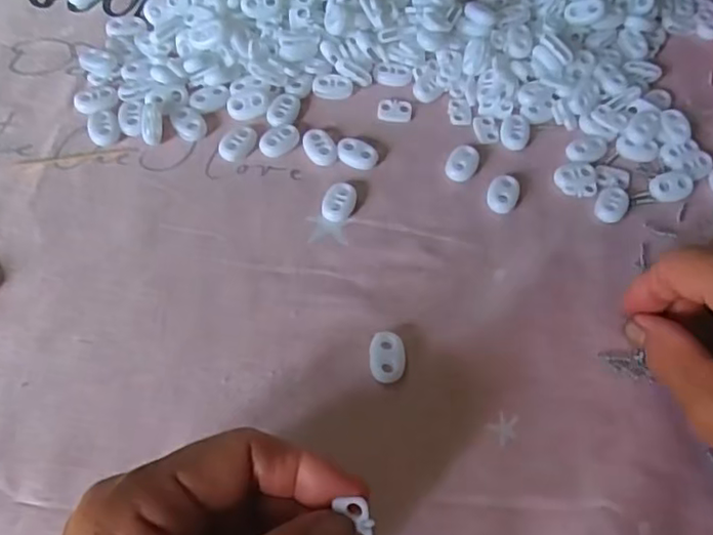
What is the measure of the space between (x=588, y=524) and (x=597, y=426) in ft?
0.135

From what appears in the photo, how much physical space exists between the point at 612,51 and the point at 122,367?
0.318 meters

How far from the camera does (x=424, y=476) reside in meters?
0.262

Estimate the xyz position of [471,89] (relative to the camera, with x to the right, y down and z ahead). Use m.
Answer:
(0.064, -0.099, 0.361)

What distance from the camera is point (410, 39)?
0.361m

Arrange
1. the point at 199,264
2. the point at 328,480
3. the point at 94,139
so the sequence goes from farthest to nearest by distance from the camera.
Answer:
the point at 94,139 → the point at 199,264 → the point at 328,480

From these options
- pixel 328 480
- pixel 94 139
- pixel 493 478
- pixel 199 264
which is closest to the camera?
pixel 328 480

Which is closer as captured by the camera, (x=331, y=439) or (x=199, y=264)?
(x=331, y=439)

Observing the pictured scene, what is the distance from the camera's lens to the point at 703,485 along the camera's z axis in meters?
0.265

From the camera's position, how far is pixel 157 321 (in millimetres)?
288

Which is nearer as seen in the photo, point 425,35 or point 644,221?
point 644,221

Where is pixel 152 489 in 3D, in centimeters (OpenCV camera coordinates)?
(-6.0, 6.5, 19.2)

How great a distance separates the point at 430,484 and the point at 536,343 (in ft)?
0.263

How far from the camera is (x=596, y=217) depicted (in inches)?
12.94

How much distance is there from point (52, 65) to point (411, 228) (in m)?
0.220

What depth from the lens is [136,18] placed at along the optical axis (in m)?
0.376

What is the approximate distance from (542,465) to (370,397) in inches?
2.97

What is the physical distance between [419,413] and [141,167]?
0.185m

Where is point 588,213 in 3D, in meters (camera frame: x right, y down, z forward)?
(0.118, -0.027, 0.330)

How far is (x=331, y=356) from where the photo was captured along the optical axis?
11.21 inches

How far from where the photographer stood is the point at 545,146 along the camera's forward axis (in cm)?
35.1

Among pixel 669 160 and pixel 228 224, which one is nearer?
pixel 228 224

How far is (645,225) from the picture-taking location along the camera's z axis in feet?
1.076
